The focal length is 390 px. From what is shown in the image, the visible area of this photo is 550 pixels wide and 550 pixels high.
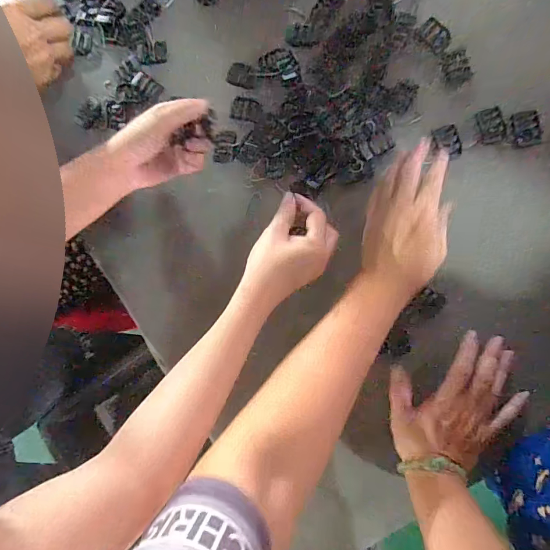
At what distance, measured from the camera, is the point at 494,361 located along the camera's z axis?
410mm

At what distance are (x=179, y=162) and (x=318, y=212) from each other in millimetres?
168

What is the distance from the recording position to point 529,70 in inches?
17.77

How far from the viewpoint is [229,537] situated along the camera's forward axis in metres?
0.206

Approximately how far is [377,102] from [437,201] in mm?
159

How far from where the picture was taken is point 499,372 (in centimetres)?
41.0

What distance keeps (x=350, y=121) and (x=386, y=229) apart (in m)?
0.156

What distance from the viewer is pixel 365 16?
473 millimetres

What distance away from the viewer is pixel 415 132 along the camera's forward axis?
0.456 m

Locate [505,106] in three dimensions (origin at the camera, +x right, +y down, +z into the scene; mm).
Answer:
(250, -182, 449)

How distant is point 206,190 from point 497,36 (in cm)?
36.6

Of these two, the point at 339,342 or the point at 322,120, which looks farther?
the point at 322,120

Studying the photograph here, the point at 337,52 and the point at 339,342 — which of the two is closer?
the point at 339,342

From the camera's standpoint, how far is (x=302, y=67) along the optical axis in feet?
1.557

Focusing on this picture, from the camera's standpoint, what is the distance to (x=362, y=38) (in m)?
0.471

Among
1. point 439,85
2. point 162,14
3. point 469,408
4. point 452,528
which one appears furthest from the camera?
point 162,14

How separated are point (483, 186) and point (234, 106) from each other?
30.3 cm

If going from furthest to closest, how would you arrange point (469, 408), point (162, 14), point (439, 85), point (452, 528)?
1. point (162, 14)
2. point (439, 85)
3. point (469, 408)
4. point (452, 528)

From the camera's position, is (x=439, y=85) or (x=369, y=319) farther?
(x=439, y=85)

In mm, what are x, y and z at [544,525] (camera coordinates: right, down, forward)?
(204, 191, 292)

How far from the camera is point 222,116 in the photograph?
491 mm

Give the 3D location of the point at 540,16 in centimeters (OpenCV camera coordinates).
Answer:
(28.8, -27.9, 45.7)

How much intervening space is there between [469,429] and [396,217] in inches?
8.88
